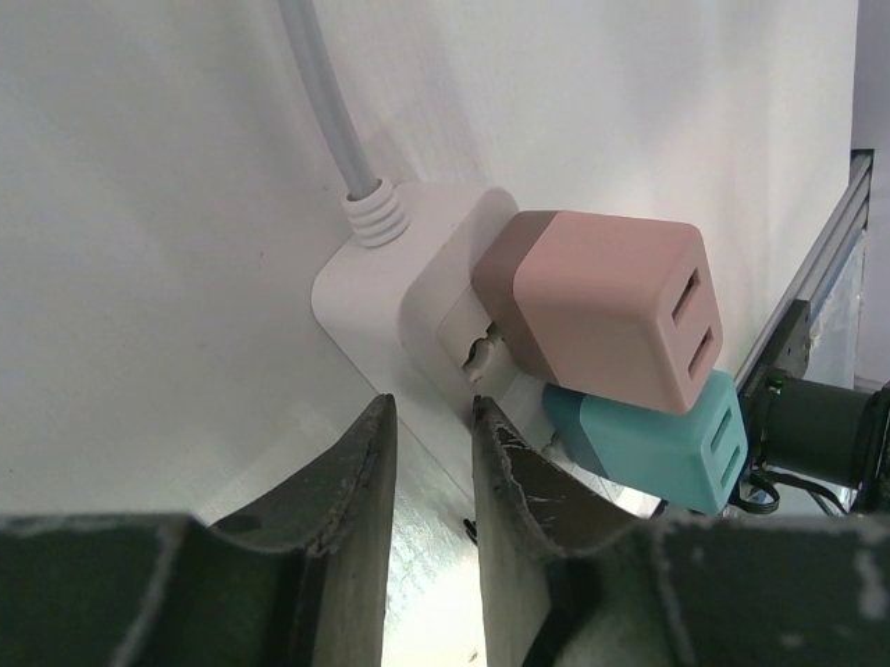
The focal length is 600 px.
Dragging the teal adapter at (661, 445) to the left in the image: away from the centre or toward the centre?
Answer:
Toward the centre.
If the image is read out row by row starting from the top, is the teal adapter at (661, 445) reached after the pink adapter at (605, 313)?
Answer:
Yes.
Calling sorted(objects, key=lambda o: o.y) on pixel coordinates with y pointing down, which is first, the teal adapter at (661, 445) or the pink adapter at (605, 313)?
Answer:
The pink adapter.
